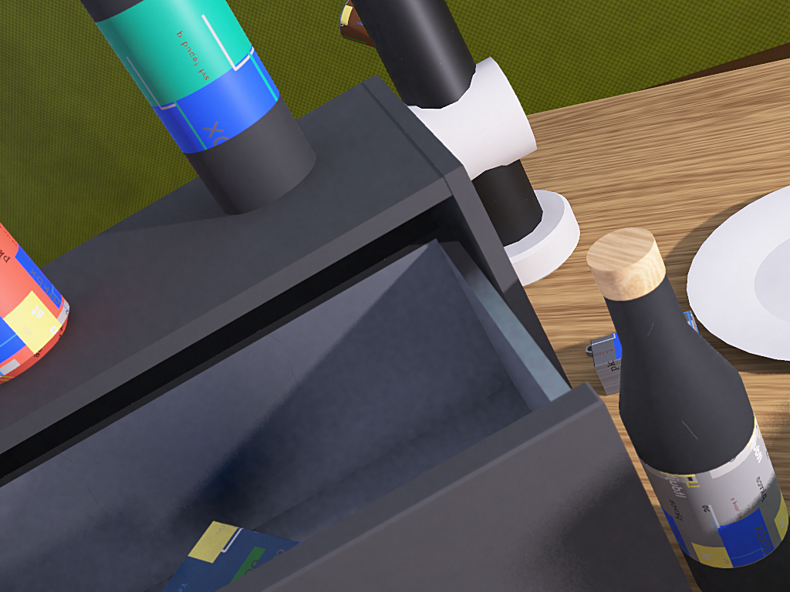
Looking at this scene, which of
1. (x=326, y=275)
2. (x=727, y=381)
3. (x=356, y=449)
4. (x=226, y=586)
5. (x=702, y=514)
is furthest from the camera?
(x=326, y=275)

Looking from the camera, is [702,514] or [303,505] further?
[303,505]

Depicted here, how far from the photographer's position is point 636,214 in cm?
81.6

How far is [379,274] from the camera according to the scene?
16.68 inches

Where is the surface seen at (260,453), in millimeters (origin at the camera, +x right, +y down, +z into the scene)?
(-70, 82, 454)

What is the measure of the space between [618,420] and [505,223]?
23.7 cm

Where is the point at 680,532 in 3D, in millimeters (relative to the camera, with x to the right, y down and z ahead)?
(149, 123, 457)

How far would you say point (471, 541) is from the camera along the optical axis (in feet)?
0.869

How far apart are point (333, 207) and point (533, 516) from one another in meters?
0.198

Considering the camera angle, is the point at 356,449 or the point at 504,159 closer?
the point at 356,449

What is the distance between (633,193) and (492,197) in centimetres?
15.8

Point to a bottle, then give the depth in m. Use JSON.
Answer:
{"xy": [692, 426], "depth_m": 0.401}

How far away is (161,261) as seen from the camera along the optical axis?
46.3 centimetres

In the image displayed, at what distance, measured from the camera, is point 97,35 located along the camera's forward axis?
10.985 feet

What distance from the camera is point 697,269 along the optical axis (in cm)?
68.8

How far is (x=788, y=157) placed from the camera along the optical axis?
776 millimetres

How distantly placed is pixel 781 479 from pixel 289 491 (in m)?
0.295

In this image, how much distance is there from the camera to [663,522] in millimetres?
543
